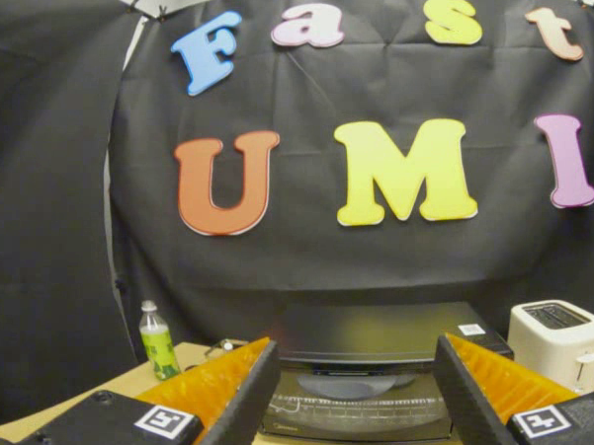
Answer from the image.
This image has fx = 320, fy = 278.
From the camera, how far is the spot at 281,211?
Depth: 77.5 centimetres.

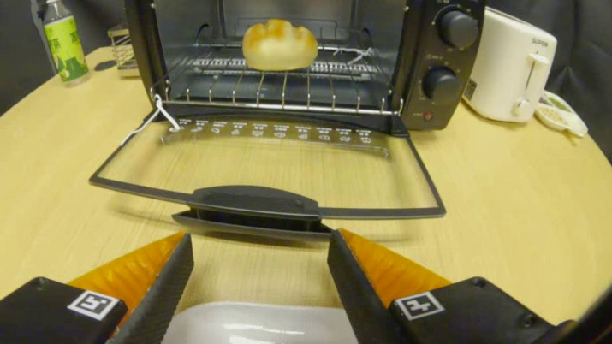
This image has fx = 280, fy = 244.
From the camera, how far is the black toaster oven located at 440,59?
Depth: 20.8 centimetres.

